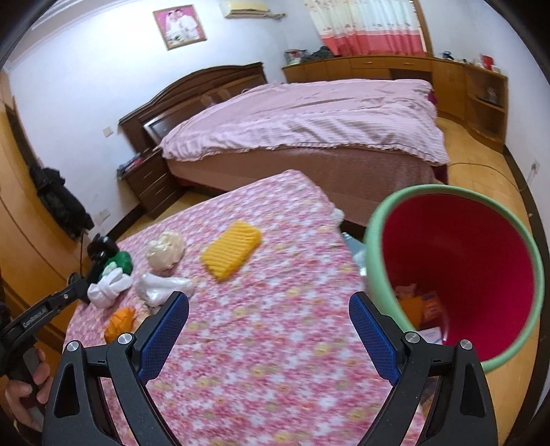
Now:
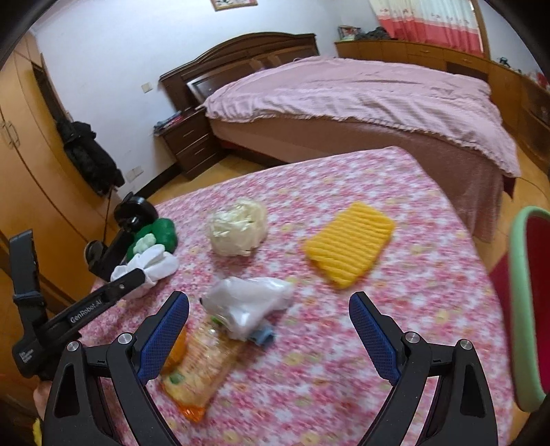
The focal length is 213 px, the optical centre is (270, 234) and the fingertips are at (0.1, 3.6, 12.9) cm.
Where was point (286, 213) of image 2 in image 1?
[198, 237]
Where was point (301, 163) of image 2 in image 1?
[216, 198]
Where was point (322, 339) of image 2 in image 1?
[208, 312]
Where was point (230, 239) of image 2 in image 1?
[156, 257]
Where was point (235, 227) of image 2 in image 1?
[159, 249]
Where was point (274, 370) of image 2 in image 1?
[181, 335]
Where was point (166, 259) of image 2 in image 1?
[123, 277]
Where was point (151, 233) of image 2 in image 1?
[113, 261]
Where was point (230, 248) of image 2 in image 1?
[158, 264]
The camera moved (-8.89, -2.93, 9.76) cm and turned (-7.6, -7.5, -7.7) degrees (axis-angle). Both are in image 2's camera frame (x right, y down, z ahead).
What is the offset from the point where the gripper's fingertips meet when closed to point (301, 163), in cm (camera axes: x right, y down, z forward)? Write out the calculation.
In image 1: (216, 198)
Lens distortion: too large to triangulate
Depth ≈ 31.2 cm
Right of the camera ≈ 4.9 cm
Down from the camera ≈ -10.9 cm
From the fingertips = (right, down, depth) - fingertips = (4.9, -10.9, 31.2) - (0.1, 3.6, 12.9) = (4.8, -14.5, 18.3) cm
Between the fingers? no
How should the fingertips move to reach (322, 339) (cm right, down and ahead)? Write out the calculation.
In image 1: (208, 312)
Lens distortion: too large to triangulate
Depth ≈ 14.5 cm
Right of the camera ≈ 4.0 cm
Down from the camera ≈ 8.0 cm
From the fingertips = (right, down, depth) - fingertips = (4.0, 8.0, 14.5) - (0.1, 3.6, 12.9) = (3.9, 4.4, 1.6) cm
Between the fingers? no
